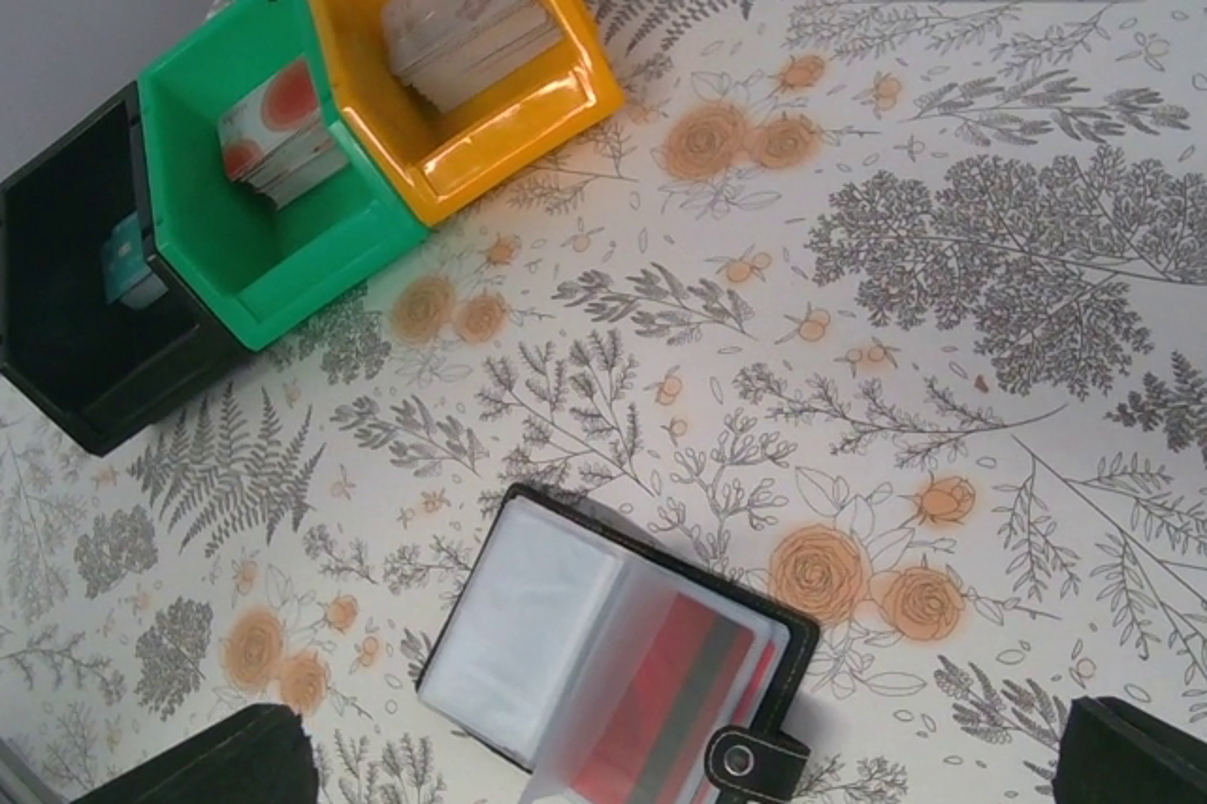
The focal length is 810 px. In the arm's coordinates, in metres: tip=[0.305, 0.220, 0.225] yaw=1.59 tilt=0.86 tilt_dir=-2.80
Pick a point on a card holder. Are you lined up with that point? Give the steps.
Card holder: at (614, 667)
Spot straight below the gripper: (915, 757)
Gap right in the picture ≈ -0.110 m
Gap up in the picture ≈ 0.033 m
Picture right, in the arm's axes = (cos(yaw), sin(yaw)) = (cos(1.59), sin(1.59)) = (-0.019, 1.000)
Picture up, in the arm's axes = (-sin(yaw), cos(yaw)) = (-1.000, -0.019)
Move = gap right * picture right + gap up * picture up = -0.110 * (-0.019, 1.000) + 0.033 * (-1.000, -0.019) = (-0.031, -0.111) m
Target = tip + move = (0.305, 0.220) + (-0.031, -0.111) = (0.274, 0.109) m
Distance to move = sqrt((-0.031)^2 + (-0.111)^2) = 0.115 m
Lined up (within 0.02 m)? 0.115 >= 0.02, so no
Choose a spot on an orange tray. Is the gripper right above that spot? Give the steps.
Orange tray: at (447, 155)
Spot straight below the gripper: (915, 757)
Gap right in the picture ≈ -0.190 m
Gap up in the picture ≈ 0.276 m
Picture right, in the arm's axes = (cos(yaw), sin(yaw)) = (cos(1.59), sin(1.59)) = (-0.019, 1.000)
Picture up, in the arm's axes = (-sin(yaw), cos(yaw)) = (-1.000, -0.019)
Move = gap right * picture right + gap up * picture up = -0.190 * (-0.019, 1.000) + 0.276 * (-1.000, -0.019) = (-0.272, -0.195) m
Target = tip + move = (0.305, 0.220) + (-0.272, -0.195) = (0.033, 0.025) m
Distance to move = sqrt((-0.272)^2 + (-0.195)^2) = 0.335 m
Lined up (within 0.02 m)? 0.335 >= 0.02, so no
